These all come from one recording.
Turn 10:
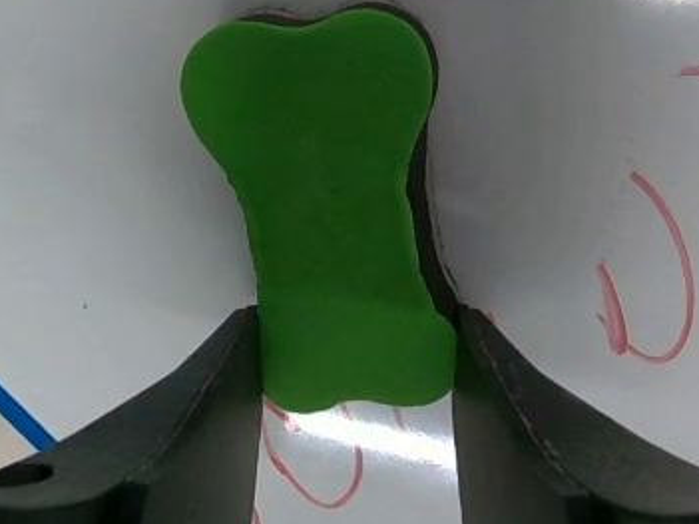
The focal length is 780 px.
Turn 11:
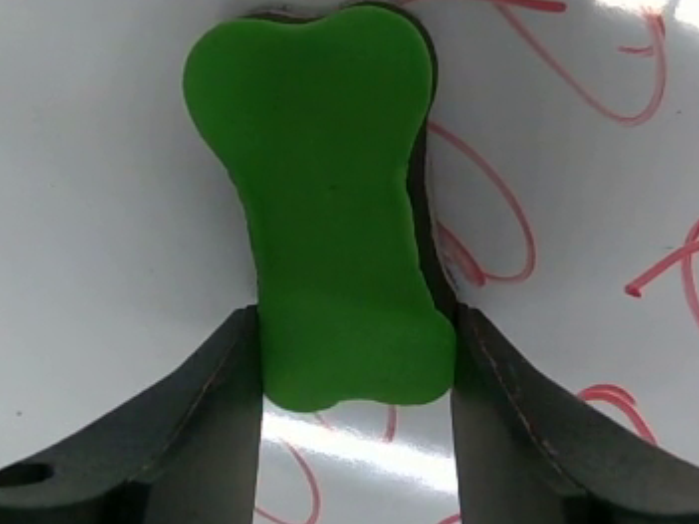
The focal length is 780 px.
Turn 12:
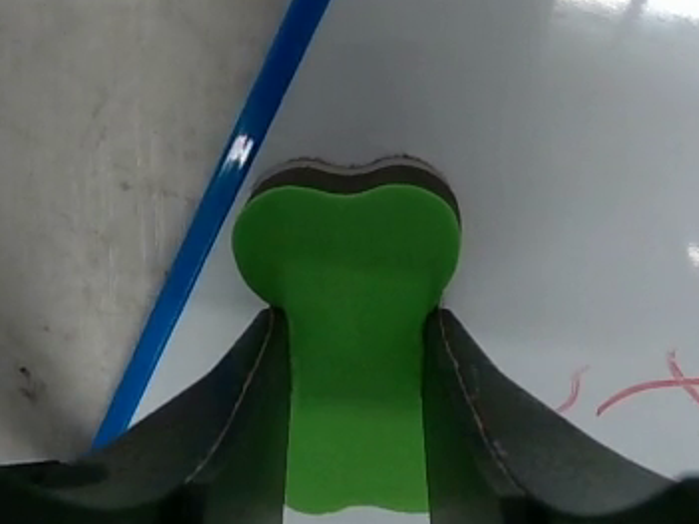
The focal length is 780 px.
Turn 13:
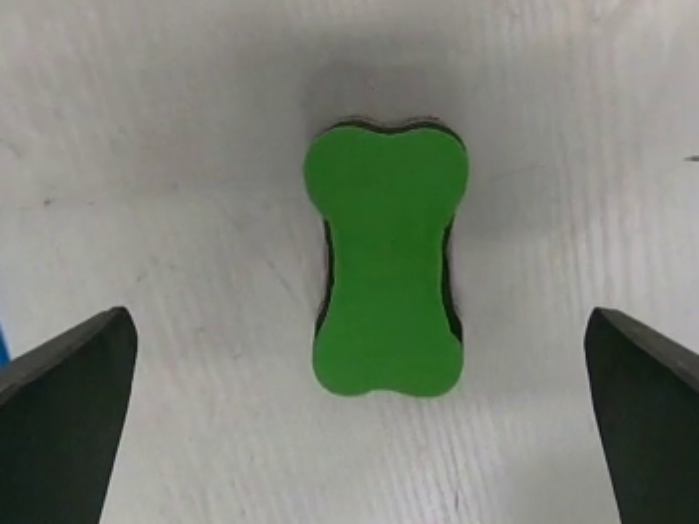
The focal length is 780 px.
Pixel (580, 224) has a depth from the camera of 20.0 cm.
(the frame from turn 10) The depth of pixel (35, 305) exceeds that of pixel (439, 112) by 3.6 cm.
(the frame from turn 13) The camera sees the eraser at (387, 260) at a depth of 20.0 cm.
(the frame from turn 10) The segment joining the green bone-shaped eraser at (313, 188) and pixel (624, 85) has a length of 6.0 cm.
